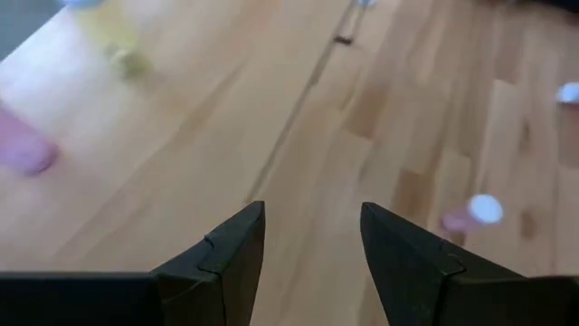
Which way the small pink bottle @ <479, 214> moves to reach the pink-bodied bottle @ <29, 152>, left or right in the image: left.
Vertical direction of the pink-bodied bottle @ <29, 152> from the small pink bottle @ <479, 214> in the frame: up
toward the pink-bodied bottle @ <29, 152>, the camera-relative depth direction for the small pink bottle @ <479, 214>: closer
